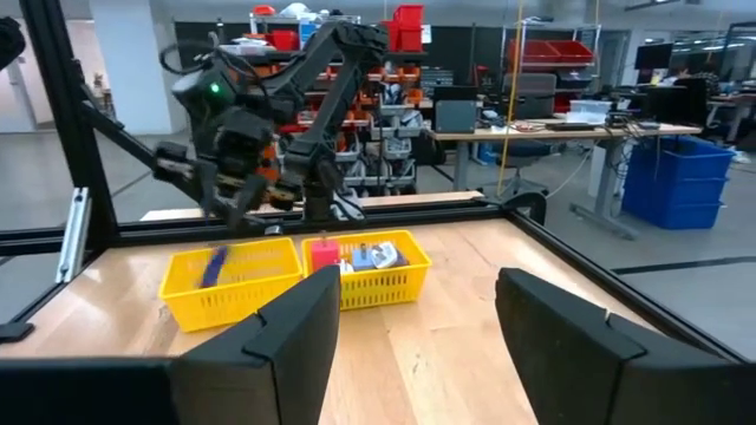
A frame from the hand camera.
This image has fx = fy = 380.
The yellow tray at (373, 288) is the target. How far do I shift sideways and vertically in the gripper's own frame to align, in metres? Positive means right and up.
[-0.019, -0.186]
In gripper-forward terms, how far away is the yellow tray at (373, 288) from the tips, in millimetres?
299
